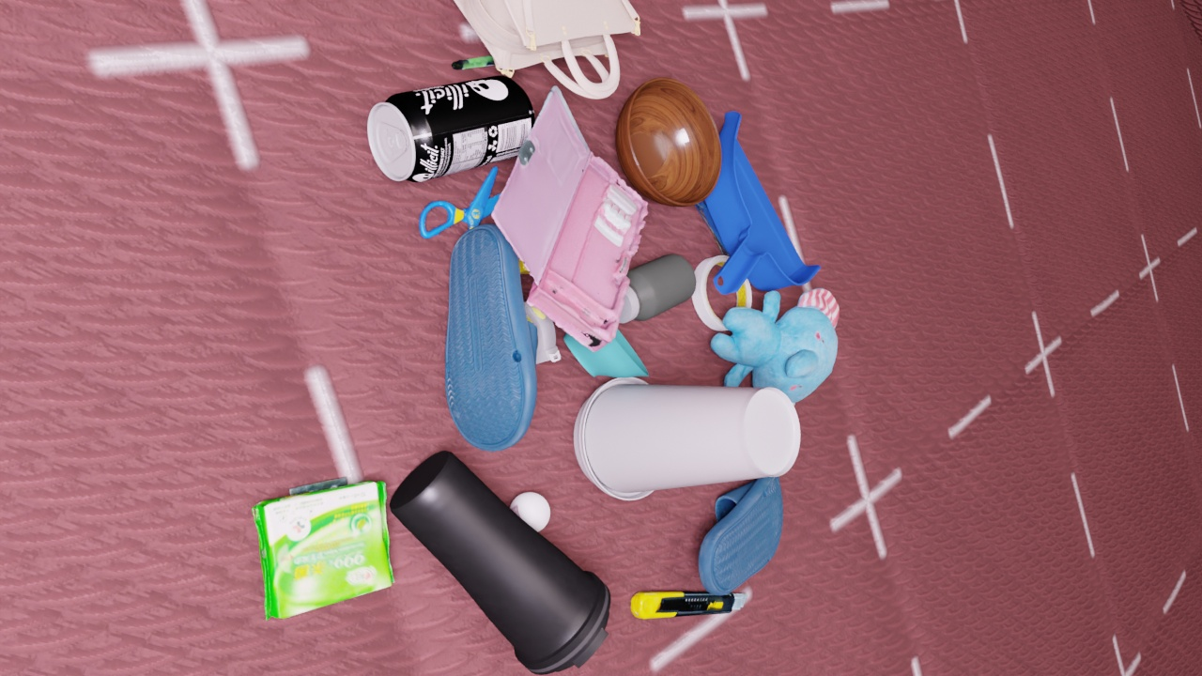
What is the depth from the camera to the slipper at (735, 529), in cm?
102.6
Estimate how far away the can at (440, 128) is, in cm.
81.4
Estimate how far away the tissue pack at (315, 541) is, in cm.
71.4
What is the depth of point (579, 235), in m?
0.820
